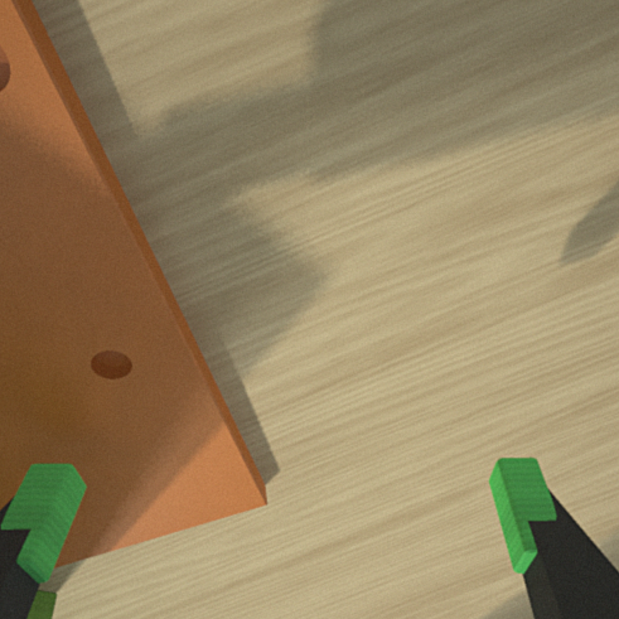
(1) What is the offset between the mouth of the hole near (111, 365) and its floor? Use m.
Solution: 0.004
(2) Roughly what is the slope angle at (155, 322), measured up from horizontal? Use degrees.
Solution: 0
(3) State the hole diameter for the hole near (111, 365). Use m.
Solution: 0.009
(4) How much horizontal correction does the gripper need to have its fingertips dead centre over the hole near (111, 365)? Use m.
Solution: 0.045
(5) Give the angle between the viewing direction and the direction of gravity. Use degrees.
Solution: 37
